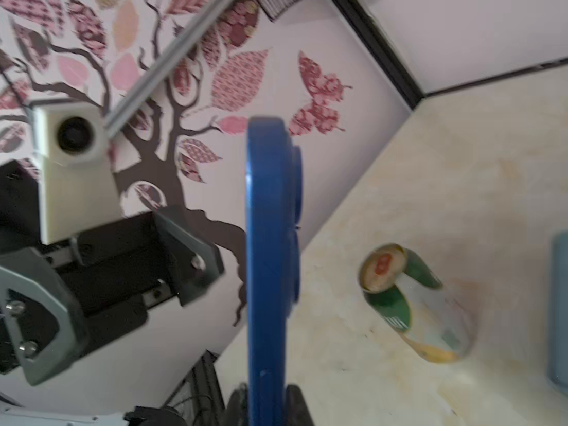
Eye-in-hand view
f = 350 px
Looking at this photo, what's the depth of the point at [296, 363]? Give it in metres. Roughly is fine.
0.52 m
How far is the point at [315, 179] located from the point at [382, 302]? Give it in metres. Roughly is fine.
0.50 m
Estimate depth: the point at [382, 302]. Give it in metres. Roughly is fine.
0.33 m
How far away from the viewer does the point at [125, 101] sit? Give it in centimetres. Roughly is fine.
62 cm
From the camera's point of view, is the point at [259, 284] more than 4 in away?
nope
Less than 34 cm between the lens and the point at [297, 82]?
nope
